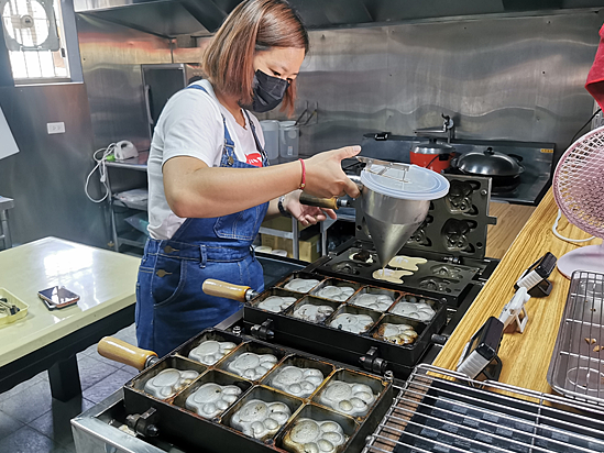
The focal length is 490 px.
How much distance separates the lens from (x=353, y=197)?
1.35 m

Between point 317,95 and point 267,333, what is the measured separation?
3.80 m

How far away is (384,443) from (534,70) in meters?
3.68

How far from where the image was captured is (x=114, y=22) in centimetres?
509

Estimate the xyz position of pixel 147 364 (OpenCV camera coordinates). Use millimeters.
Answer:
(-311, 279, 991)

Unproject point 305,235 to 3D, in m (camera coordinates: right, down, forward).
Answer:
(0.03, 0.08, 4.25)

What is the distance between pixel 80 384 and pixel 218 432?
2.55m

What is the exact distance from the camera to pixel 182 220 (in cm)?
159

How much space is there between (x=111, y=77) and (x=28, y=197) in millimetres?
1510

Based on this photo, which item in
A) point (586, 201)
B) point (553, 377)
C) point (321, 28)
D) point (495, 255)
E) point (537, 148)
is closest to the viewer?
point (553, 377)

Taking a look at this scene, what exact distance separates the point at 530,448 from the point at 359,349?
0.45 m

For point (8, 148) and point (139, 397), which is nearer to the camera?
point (139, 397)

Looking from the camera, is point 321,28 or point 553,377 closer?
point 553,377

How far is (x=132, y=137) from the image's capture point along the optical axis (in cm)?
543

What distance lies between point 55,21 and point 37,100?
33.5 inches

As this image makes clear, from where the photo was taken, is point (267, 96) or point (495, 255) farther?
point (495, 255)

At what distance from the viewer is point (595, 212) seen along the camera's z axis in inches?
48.4

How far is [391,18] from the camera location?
13.4ft

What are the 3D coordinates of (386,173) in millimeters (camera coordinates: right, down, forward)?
(230, -145, 1324)

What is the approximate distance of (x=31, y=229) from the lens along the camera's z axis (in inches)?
186

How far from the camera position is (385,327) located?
3.72ft

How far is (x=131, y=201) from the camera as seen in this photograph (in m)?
4.96

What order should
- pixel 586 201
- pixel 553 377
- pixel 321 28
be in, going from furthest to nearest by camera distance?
pixel 321 28, pixel 586 201, pixel 553 377
